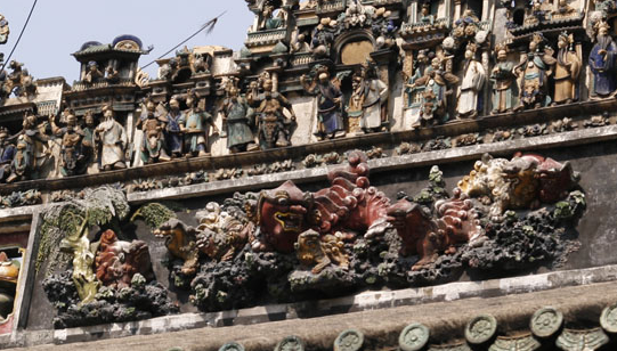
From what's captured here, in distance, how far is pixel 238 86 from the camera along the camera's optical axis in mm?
19880

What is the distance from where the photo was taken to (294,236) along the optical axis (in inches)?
720

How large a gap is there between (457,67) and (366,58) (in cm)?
92

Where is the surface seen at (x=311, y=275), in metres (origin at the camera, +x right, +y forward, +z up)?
(0.03, 17.96, -0.79)

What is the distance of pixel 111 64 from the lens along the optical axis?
67.9ft

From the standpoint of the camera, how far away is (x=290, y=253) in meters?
18.4

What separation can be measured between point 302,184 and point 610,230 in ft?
9.64

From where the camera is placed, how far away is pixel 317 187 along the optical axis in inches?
744

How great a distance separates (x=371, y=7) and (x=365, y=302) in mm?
3135

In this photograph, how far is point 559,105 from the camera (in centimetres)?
1809

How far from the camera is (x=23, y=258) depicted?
20157mm

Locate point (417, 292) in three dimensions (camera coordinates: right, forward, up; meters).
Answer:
(0.85, 17.59, -0.91)

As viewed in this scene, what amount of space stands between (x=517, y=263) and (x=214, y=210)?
2942 mm

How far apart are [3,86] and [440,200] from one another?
5071 millimetres

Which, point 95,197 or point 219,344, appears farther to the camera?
point 95,197

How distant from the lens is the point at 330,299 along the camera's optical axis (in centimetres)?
1803

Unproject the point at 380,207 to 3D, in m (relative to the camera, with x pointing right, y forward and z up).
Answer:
(0.58, 18.17, -0.26)

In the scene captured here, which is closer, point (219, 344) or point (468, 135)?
point (219, 344)

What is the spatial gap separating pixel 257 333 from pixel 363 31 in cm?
403

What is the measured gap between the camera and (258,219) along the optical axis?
18556 mm
